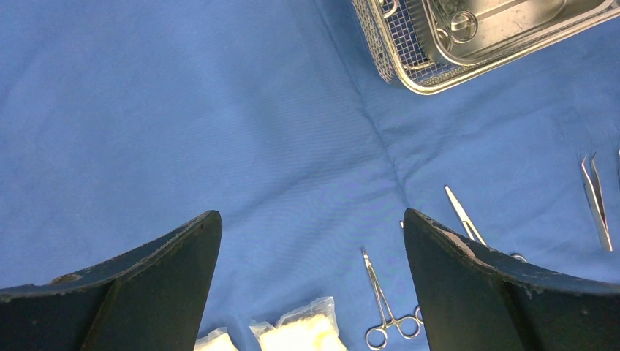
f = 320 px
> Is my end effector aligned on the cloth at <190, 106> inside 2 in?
No.
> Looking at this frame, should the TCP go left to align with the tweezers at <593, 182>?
No.
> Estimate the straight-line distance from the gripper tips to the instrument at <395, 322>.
Approximately 26.1 cm.
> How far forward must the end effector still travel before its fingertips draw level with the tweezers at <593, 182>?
Approximately 12.2 cm.
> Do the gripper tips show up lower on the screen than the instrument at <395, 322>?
No.
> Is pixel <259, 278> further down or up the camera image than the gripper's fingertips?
Down.
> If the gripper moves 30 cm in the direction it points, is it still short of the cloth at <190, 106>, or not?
No.
